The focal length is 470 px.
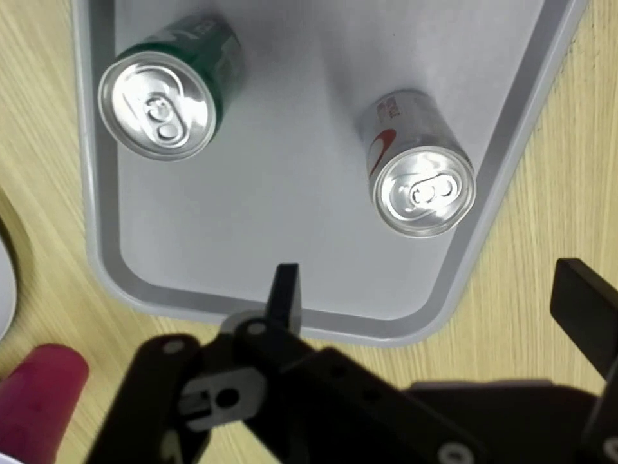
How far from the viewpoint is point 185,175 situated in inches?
14.21

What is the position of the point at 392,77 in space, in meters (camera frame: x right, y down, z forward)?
(0.057, -0.106, 0.316)

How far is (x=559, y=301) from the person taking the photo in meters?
0.15

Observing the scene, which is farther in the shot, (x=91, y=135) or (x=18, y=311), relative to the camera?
(x=18, y=311)

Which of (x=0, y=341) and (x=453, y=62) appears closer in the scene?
(x=453, y=62)

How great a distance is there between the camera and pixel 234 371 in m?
0.11

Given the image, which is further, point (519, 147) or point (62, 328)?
point (62, 328)

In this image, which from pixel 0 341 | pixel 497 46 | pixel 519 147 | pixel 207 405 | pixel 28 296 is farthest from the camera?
pixel 0 341

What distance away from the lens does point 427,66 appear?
0.31 metres

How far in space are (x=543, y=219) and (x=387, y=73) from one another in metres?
0.18

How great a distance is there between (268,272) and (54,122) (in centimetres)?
19.4

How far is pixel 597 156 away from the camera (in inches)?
13.40

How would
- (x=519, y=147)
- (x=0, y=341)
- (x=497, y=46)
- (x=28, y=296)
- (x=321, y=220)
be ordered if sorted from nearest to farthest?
(x=497, y=46) → (x=519, y=147) → (x=321, y=220) → (x=28, y=296) → (x=0, y=341)

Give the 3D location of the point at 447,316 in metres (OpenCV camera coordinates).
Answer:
(0.123, 0.075, 0.409)

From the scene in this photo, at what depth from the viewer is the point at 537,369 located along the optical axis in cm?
45.8

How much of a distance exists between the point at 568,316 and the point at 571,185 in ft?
0.82

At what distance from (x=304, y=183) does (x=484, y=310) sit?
0.675 feet

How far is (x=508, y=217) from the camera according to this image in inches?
14.59

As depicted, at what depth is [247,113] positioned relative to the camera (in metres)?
0.33

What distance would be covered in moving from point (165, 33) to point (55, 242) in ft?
0.76

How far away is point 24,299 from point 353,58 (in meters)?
0.35

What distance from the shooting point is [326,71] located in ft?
1.04

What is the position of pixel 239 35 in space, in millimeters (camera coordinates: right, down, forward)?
(-45, -128, 308)
